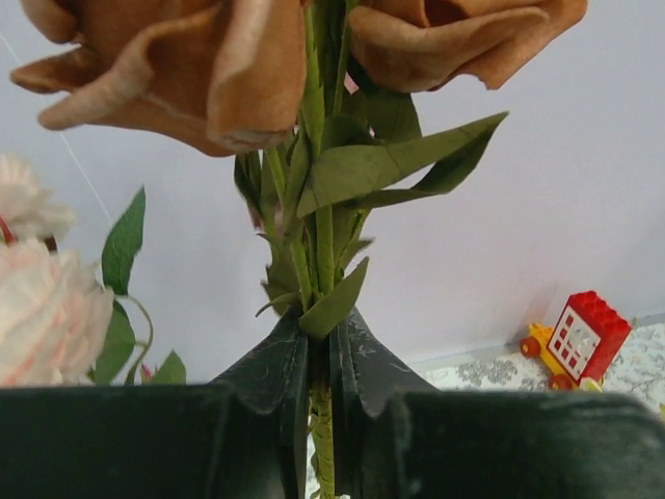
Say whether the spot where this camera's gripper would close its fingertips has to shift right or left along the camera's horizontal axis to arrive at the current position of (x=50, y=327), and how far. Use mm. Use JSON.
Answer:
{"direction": "left", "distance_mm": 79}

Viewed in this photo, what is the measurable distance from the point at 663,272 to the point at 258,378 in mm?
716

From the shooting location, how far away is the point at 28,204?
0.546 feet

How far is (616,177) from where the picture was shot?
19.21 inches

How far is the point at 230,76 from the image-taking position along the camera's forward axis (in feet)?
0.22

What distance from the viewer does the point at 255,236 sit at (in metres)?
0.42

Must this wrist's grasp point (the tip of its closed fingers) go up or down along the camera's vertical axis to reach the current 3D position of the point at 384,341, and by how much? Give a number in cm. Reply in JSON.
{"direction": "down", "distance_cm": 9.4}

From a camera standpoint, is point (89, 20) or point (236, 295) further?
point (236, 295)

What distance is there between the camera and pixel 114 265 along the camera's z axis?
18.6 centimetres

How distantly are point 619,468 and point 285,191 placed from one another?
8.5 cm

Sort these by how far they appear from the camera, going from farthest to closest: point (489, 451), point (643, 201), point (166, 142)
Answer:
point (643, 201)
point (166, 142)
point (489, 451)

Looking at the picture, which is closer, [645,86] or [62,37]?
[62,37]

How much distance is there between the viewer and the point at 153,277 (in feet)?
1.40

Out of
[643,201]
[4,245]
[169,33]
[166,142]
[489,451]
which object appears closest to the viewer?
[489,451]

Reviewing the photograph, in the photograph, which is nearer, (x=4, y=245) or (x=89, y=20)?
(x=89, y=20)

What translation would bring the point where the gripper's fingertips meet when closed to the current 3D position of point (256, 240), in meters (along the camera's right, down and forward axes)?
(-0.070, -0.029, 0.275)

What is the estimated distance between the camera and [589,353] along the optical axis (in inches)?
19.89

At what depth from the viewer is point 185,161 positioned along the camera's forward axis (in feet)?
1.20

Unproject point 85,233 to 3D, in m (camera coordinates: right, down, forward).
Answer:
(-0.212, -0.014, 0.381)

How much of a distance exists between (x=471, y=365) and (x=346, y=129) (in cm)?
55.7

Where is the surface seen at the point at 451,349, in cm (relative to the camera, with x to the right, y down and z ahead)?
(16.0, 13.5, 60.0)

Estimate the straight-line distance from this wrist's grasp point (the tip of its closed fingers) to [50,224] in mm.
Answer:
119

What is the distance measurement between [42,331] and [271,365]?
81mm

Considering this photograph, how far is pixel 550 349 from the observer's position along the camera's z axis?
22.42 inches

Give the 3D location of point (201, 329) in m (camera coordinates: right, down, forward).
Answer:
(-0.141, 0.085, 0.477)

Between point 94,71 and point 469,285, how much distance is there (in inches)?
19.88

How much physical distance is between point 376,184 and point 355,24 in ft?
0.10
